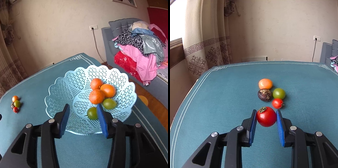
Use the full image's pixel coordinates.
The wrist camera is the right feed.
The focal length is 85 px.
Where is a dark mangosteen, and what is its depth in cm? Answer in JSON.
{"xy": [264, 95], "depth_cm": 22.7}
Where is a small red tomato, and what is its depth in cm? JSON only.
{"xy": [277, 103], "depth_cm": 20.6}
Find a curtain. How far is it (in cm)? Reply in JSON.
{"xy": [201, 55], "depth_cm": 40.5}
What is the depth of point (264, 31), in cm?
107.9
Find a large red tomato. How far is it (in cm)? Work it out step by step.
Position in the image: (266, 117)
Endpoints: (258, 122), (274, 110)
Apparent size = √((274 − 258)² + (122 − 110)²) = 20 px
True size ≈ 2.7 cm
Distance = focal length × true size ÷ apparent size = 85 × 2.7 ÷ 20 = 11.5 cm
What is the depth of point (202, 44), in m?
0.37
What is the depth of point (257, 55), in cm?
131.7
